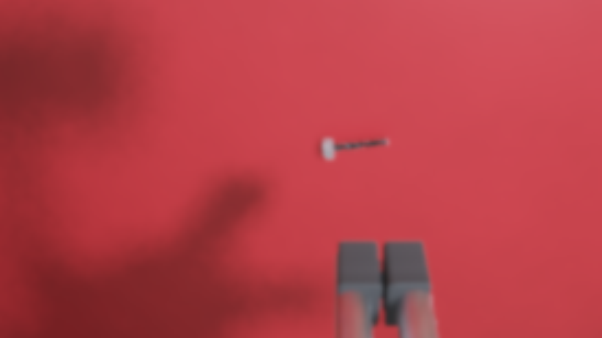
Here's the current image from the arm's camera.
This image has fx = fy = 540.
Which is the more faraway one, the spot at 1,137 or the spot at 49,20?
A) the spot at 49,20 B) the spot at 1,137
B
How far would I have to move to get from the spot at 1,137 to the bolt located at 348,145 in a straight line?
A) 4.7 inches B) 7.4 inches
B
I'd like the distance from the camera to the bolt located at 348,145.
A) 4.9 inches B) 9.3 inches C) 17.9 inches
B
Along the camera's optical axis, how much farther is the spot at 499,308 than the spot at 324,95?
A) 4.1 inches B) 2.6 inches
B
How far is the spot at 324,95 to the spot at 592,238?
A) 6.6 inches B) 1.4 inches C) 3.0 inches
A
